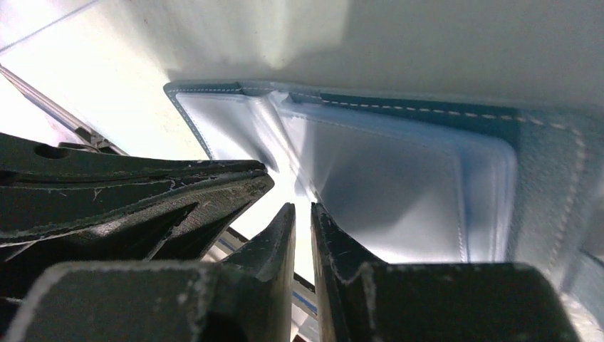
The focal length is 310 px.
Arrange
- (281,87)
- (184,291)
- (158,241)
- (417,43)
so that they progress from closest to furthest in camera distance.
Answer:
(184,291), (417,43), (281,87), (158,241)

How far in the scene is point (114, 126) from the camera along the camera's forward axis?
0.29 meters

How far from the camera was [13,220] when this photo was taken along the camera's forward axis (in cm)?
8.2

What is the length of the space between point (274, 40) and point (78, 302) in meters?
0.08

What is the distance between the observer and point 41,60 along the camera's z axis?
27.6 cm

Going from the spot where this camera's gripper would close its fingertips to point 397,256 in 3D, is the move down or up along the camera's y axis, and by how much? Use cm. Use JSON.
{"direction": "down", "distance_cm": 1.8}

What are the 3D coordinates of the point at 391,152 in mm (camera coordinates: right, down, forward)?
(25, -6, 86)

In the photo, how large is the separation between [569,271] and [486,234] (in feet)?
0.07

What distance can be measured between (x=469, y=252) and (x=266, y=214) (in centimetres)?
13.8

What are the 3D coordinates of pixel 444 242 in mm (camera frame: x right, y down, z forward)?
(46, 23, 99)

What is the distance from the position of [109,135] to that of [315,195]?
0.31 m

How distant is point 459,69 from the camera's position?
64mm

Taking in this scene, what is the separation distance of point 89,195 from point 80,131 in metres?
0.39

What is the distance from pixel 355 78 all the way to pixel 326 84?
0.42 inches

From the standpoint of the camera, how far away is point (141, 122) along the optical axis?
0.23m

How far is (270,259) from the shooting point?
79mm

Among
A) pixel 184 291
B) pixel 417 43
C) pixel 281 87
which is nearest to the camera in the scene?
pixel 184 291

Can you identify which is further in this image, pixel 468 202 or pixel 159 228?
pixel 159 228

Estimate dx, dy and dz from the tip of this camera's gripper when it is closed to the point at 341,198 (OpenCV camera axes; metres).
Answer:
(0.015, -0.007, -0.027)

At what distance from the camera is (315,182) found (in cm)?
12.8

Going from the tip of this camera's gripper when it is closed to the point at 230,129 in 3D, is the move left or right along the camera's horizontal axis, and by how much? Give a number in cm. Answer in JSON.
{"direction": "left", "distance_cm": 3.4}

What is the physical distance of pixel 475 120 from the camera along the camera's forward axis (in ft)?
0.22

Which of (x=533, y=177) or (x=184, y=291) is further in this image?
(x=533, y=177)

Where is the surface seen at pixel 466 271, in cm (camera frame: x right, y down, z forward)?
(1.8, 1.1, 3.4)

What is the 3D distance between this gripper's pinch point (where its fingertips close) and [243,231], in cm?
15.9

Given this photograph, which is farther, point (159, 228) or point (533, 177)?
point (159, 228)

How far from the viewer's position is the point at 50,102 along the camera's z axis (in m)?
0.41
